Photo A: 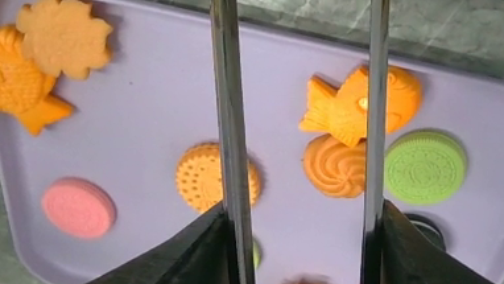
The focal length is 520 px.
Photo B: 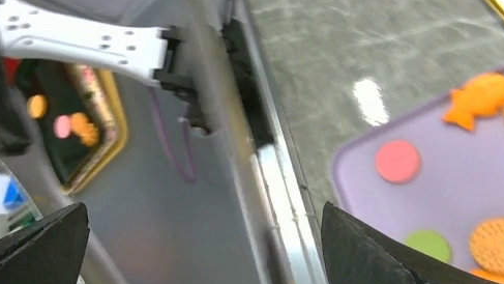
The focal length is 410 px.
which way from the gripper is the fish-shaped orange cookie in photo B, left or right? right
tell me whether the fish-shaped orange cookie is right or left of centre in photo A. left
